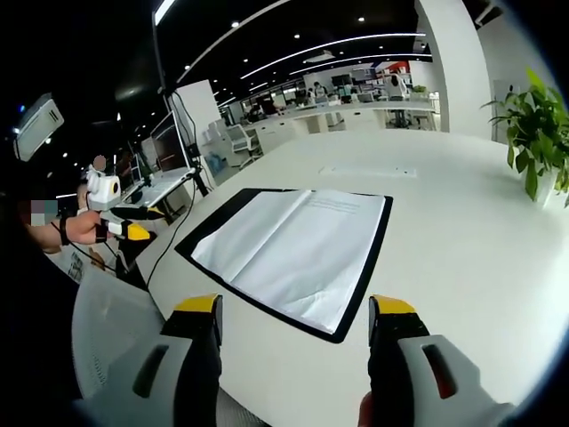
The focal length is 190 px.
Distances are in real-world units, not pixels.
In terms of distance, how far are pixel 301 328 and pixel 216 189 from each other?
69.2cm

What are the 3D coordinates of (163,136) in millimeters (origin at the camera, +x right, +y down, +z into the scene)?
(-539, -339, 597)

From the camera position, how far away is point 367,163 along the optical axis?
0.555 metres

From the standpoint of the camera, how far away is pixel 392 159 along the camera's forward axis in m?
0.532

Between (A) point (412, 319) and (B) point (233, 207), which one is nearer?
(A) point (412, 319)

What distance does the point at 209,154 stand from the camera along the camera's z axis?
153.85 inches

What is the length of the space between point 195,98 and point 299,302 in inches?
199.63

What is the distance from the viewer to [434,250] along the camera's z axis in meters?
0.232

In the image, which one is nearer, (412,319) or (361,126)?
(412,319)

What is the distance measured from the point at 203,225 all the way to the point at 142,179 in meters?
1.134

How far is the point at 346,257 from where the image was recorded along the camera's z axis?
272 mm

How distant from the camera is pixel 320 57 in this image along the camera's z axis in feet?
14.208

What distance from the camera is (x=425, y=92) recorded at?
3145 mm

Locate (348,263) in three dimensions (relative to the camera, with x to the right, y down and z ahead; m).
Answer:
(0.083, 0.068, 0.260)

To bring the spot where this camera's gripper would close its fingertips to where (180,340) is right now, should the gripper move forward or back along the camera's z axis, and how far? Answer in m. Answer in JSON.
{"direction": "back", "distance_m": 0.072}

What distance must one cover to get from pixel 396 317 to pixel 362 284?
173mm

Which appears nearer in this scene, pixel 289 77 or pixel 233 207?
pixel 233 207

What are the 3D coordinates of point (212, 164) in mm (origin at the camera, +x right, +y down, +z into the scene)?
(-1733, -1169, 3753)

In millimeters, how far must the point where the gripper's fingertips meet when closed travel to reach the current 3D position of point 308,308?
104

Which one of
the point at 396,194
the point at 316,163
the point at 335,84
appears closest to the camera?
the point at 396,194

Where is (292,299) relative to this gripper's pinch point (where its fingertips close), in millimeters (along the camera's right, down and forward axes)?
(-4, 49, 110)

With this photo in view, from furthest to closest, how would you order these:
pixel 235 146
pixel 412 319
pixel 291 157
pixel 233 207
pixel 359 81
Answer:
1. pixel 359 81
2. pixel 235 146
3. pixel 291 157
4. pixel 233 207
5. pixel 412 319

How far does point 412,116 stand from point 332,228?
14.062 feet

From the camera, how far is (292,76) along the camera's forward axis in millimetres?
4821

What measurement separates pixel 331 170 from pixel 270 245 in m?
0.346

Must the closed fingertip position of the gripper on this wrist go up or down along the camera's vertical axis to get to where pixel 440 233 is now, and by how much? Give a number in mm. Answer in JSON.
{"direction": "up", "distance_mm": 34}

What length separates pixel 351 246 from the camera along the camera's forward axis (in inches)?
11.35
